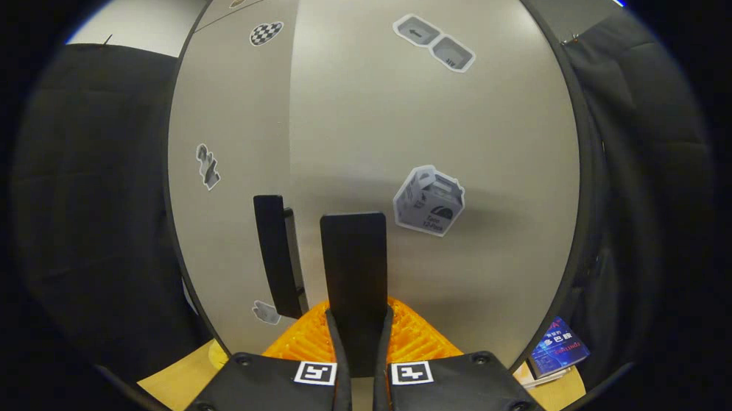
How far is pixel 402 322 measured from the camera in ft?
0.36

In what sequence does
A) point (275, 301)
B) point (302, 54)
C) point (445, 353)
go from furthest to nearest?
point (275, 301) → point (302, 54) → point (445, 353)

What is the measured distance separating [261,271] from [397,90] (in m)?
0.24

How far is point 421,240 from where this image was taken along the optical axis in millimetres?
171

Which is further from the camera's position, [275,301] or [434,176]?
[275,301]

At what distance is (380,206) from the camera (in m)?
0.17

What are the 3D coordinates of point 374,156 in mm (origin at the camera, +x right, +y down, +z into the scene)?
(6, -39, 161)

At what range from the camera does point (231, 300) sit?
265 millimetres

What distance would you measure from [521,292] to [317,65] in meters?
0.29

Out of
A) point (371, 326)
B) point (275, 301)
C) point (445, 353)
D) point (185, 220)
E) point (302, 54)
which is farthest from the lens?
point (185, 220)

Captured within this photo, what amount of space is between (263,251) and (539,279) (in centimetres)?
26.3

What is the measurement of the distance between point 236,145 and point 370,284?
211mm

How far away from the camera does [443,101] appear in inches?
5.84

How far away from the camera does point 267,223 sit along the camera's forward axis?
0.19 meters

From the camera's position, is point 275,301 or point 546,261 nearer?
point 546,261

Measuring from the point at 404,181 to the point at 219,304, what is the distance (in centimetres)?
32.9

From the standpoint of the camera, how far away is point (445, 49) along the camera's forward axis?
0.14 meters

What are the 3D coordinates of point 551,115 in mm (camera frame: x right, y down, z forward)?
(157, -84, 140)

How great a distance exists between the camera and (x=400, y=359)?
77 millimetres

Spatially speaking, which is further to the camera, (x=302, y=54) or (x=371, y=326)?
(x=302, y=54)

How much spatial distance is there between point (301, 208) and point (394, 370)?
142 mm

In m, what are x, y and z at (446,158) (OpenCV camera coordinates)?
(0.057, -0.037, 0.157)

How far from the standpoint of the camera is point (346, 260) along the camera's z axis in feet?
0.40
